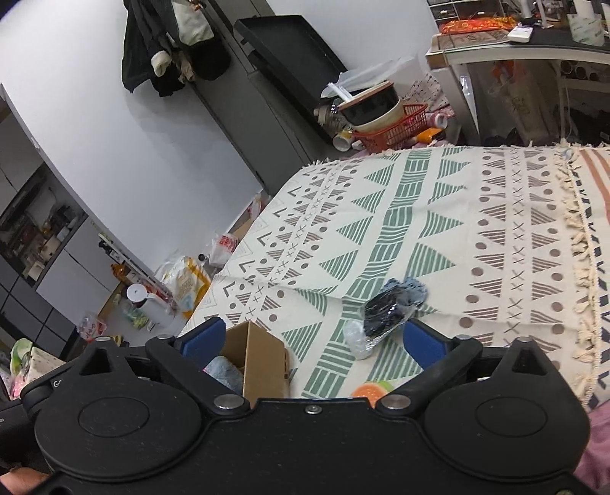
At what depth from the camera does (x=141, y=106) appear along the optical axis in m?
1.163

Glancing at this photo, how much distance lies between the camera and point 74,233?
1.776m

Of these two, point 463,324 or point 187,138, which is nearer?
point 463,324

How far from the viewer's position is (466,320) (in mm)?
301

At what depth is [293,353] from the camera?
423 millimetres

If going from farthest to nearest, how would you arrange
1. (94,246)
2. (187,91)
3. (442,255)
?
(94,246) > (187,91) > (442,255)

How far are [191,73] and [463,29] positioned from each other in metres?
1.174

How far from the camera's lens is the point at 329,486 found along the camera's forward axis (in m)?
0.035

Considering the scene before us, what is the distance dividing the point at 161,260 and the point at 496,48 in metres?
1.595

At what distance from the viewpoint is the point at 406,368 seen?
1.020 feet

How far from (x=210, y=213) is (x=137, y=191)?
0.460 meters

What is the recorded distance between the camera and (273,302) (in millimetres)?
513

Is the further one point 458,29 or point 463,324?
point 458,29

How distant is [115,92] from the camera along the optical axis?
40.31 inches

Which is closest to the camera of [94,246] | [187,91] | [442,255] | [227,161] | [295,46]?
[442,255]

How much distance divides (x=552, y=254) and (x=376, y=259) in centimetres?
28.3

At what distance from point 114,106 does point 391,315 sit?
5.083 ft

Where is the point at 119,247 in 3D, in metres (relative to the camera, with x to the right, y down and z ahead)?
(-1.088, -0.020, 1.331)

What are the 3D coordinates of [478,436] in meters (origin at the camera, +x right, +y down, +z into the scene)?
(0.032, 0.036, 0.040)

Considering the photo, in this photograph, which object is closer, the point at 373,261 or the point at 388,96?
the point at 373,261

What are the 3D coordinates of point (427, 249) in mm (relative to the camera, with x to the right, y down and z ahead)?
(170, -3, 401)

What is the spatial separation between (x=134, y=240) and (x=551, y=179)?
5.256 feet

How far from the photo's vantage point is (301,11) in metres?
0.804
